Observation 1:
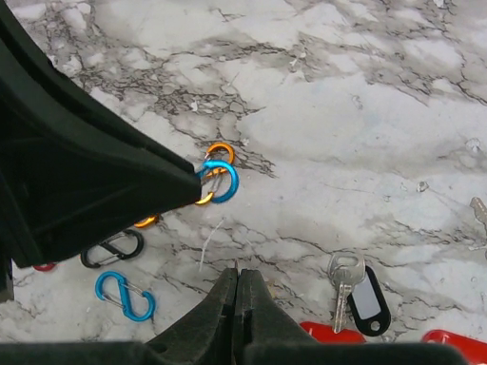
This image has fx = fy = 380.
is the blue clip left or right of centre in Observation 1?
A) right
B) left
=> B) left
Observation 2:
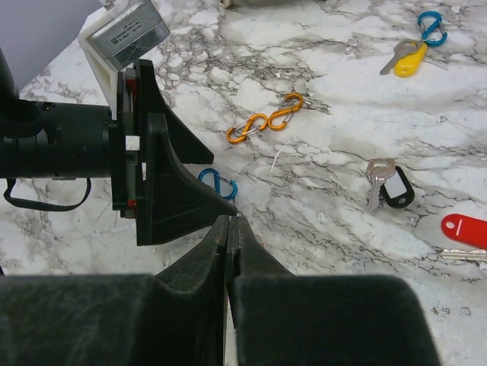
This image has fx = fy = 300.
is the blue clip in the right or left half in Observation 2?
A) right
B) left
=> A) right
